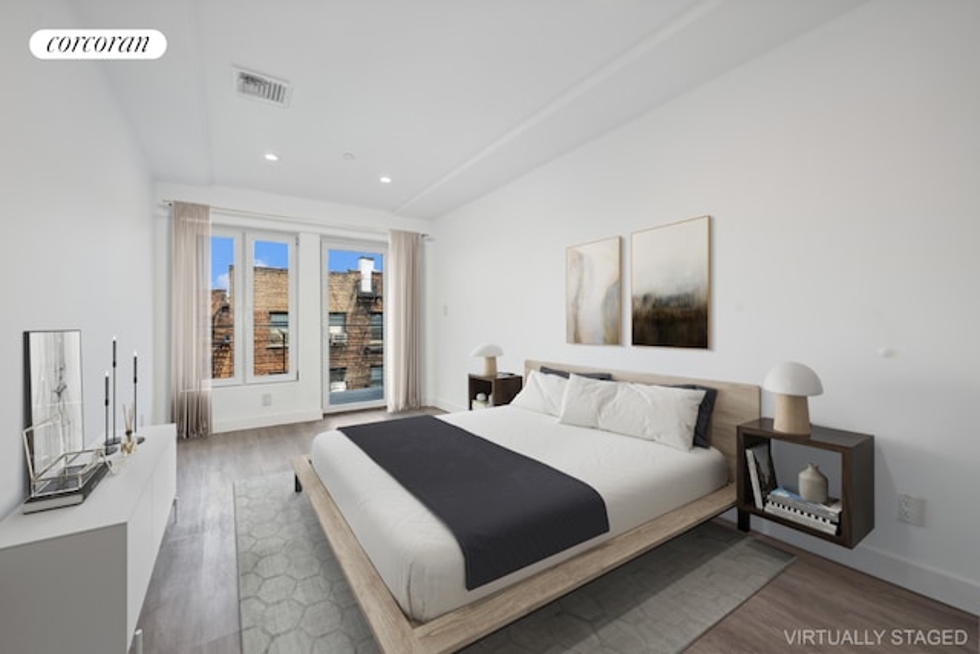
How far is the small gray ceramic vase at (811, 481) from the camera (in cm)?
199.8
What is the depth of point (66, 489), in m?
1.601
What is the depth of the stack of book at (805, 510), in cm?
198.1
